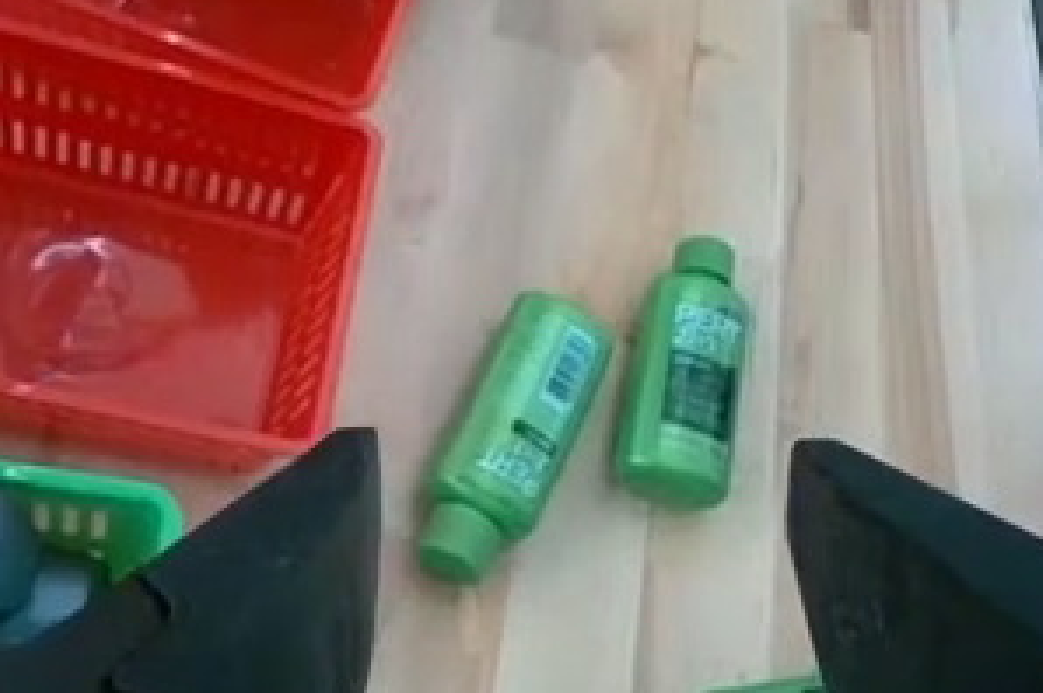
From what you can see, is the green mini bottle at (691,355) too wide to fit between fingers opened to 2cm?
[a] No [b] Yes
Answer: [b] Yes
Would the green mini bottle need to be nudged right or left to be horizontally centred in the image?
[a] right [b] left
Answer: [b] left
